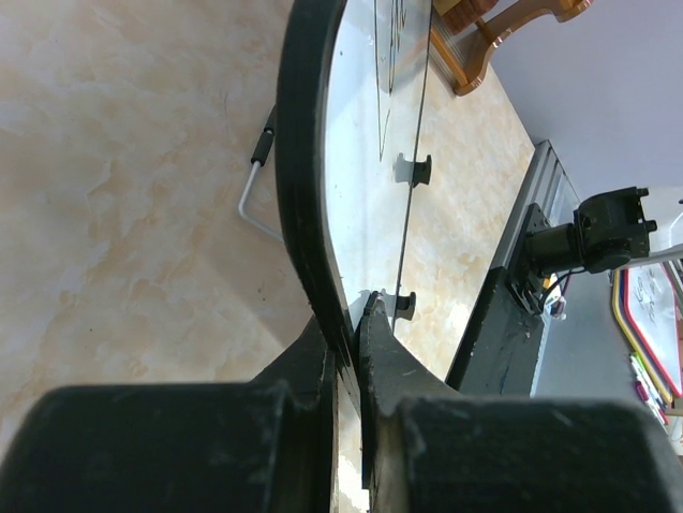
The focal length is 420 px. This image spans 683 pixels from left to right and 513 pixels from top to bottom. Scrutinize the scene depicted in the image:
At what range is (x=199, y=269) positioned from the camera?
26.1cm

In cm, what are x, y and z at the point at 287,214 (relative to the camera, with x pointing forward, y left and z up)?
(7.2, 0.9, 0.7)

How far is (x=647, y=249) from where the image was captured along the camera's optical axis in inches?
18.66

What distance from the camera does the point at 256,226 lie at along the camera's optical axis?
0.296 meters

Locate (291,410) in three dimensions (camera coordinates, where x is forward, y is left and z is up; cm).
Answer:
(4.1, 0.5, -1.5)

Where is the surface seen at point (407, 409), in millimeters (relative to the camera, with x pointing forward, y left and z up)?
(33, -5, -12)

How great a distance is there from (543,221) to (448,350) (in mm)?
348

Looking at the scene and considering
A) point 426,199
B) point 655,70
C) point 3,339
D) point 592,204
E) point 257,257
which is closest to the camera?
point 3,339

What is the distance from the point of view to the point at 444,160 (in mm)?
505

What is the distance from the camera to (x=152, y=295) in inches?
9.37

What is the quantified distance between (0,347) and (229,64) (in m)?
0.235

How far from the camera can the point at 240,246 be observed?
0.932 ft

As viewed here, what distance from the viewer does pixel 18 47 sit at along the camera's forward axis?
22.2cm

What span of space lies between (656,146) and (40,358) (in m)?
0.906

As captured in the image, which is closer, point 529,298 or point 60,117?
point 60,117

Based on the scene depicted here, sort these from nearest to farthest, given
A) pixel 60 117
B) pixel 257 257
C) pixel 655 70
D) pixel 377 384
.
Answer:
1. pixel 377 384
2. pixel 60 117
3. pixel 257 257
4. pixel 655 70

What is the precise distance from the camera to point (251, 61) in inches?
12.99

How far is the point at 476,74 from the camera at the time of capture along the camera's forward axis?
548mm

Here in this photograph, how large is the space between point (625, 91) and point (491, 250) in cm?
41.8

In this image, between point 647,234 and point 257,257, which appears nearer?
point 257,257

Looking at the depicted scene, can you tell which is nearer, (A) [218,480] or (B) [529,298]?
(A) [218,480]

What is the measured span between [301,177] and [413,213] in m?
0.376

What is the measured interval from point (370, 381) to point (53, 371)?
0.620 feet
